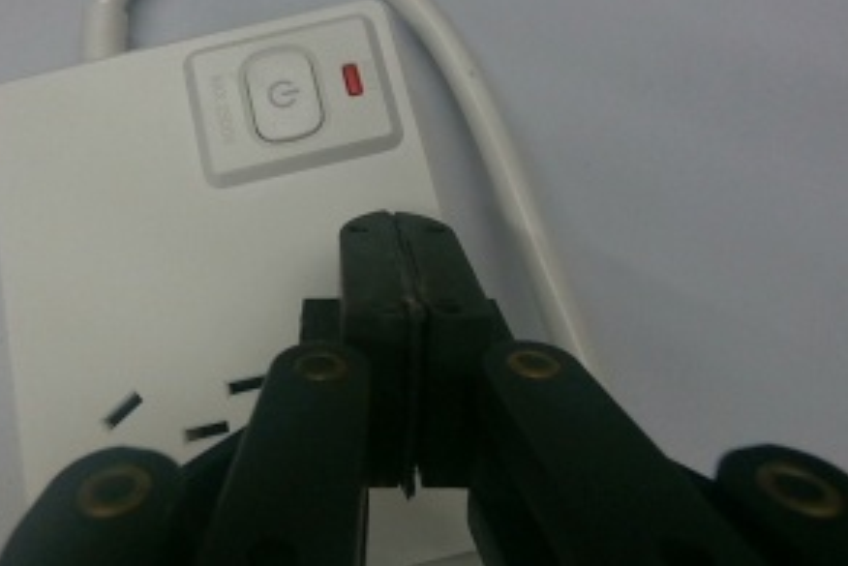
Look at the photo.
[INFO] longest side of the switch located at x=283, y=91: 19 mm
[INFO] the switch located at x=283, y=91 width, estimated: 12 mm
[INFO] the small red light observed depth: 122 mm
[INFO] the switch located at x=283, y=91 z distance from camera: 121 mm
